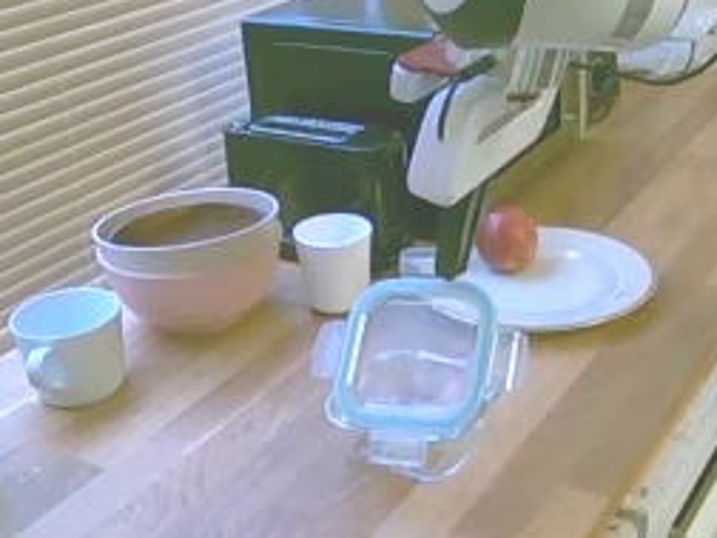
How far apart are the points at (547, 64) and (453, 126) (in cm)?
8.9
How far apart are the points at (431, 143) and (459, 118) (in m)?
0.03
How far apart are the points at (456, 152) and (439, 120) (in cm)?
2.5
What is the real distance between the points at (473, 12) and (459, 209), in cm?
24.5
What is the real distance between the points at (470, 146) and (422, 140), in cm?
3.4
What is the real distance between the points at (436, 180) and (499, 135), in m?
0.08
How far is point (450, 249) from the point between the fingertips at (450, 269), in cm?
2.5
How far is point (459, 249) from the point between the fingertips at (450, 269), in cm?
2.9
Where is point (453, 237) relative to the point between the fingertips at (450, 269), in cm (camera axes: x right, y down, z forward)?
0.1, -2.4, -2.8
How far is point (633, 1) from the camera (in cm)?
67.6
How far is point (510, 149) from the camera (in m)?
0.87
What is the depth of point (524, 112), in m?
0.87
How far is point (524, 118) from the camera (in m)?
0.87
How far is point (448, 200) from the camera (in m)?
0.78
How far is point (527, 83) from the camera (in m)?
0.79
